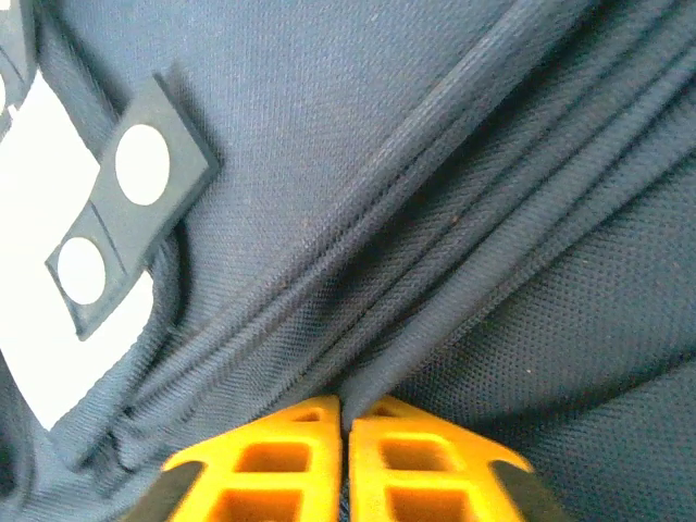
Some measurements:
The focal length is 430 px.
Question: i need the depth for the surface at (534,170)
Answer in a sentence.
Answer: The estimated depth of the surface at (534,170) from the camera is 0.07 metres.

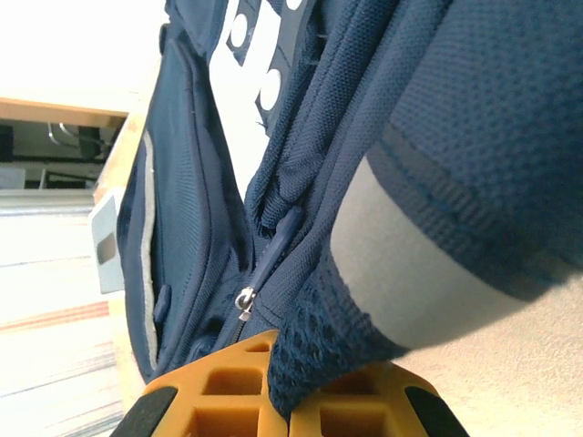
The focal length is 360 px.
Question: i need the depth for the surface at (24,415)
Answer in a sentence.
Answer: The estimated depth of the surface at (24,415) from the camera is 0.64 metres.

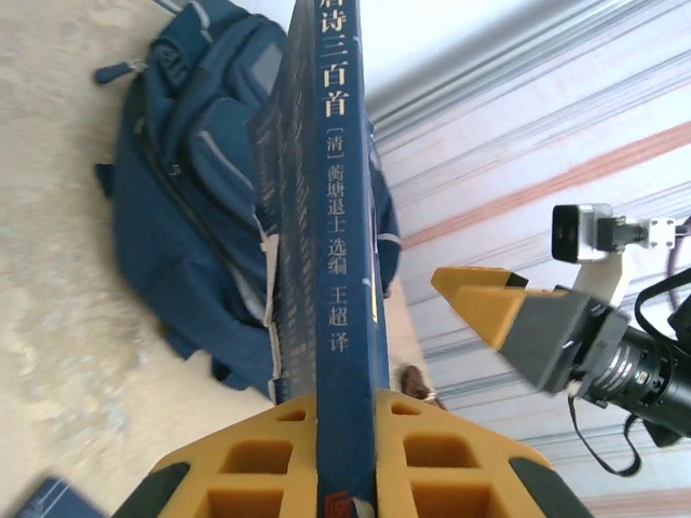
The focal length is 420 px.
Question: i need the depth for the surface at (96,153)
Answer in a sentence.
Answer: The estimated depth of the surface at (96,153) from the camera is 0.32 metres.

